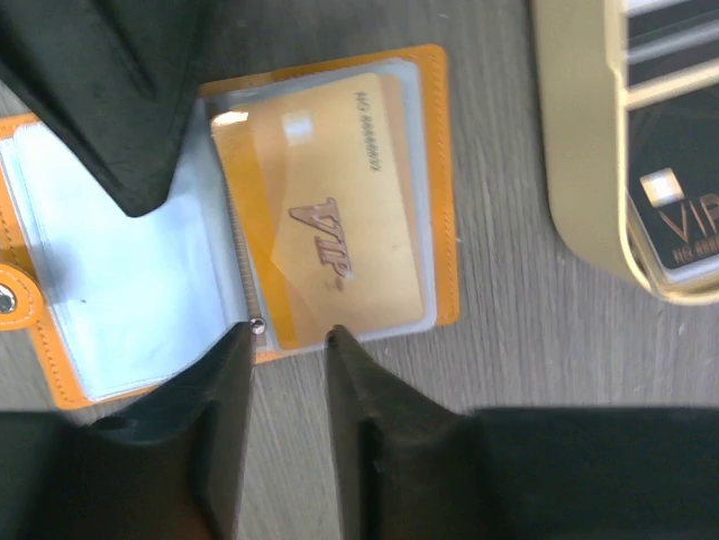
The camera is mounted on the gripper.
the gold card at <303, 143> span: 3.3 inches
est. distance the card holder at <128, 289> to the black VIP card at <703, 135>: 7.6 inches
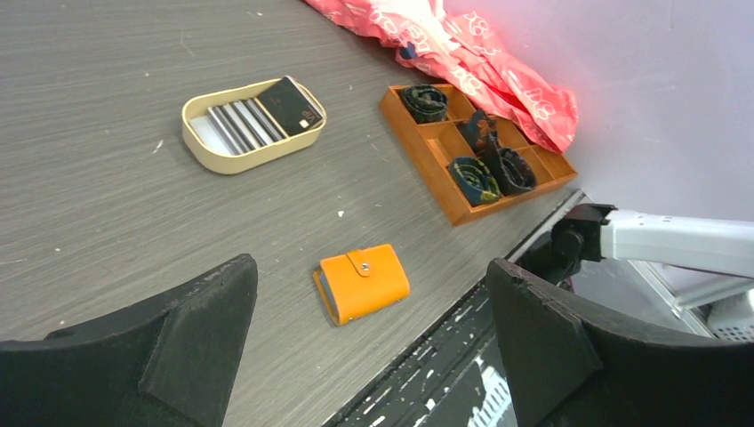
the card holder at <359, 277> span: 4.3 inches
